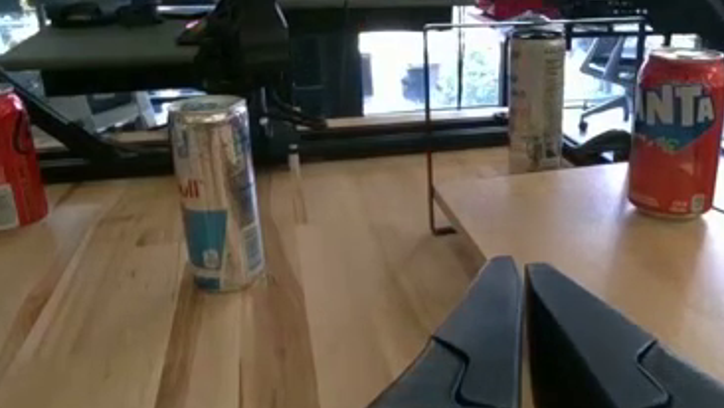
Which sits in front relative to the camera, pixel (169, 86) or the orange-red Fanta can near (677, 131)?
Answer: orange-red Fanta can near (677, 131)
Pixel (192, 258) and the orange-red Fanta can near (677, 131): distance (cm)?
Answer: 36.3
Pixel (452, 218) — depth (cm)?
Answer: 50.1
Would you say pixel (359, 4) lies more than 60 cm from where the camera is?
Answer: yes
